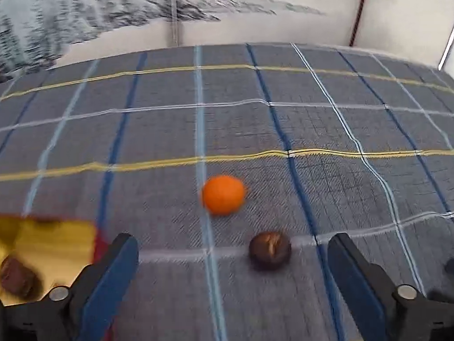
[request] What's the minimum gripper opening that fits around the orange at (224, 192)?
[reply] Roughly 4.0 centimetres
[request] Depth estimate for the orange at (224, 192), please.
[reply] Roughly 24.5 centimetres
